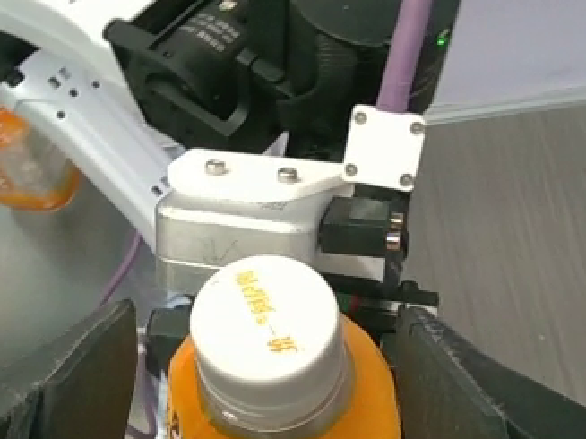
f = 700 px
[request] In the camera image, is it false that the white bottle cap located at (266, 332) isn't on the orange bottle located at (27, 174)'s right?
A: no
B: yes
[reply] B
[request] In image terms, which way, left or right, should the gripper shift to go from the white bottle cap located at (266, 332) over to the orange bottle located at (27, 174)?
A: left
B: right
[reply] A
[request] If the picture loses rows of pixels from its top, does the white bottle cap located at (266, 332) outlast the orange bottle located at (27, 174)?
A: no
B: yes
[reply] B
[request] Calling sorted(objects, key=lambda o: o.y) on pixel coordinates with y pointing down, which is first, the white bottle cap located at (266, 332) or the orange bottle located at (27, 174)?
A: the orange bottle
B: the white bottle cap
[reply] A
